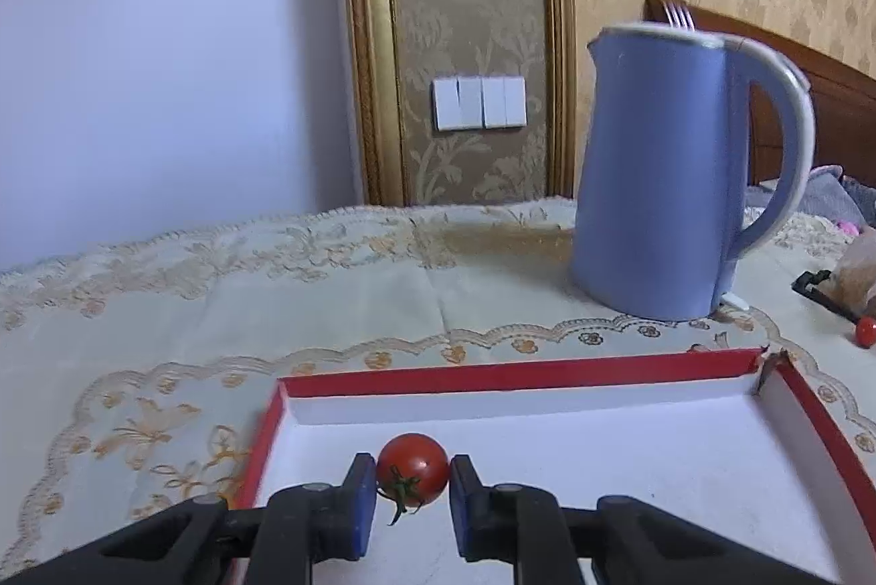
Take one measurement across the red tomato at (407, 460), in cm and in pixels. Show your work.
True size ≈ 2.1 cm
Edges: (399, 435), (423, 504)
Size in pixels = √((423 − 399)² + (504 − 435)²) = 73 px
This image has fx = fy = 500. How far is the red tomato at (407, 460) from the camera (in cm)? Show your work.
Depth = focal length × true size / size in pixels = 500 × 2.1 / 73 = 14.4 cm
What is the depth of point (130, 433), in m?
0.286
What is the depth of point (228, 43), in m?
0.689
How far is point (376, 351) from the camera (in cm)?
35.0
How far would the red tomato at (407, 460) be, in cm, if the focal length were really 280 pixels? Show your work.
Depth = focal length × true size / size in pixels = 280 × 2.1 / 73 = 8.1 cm
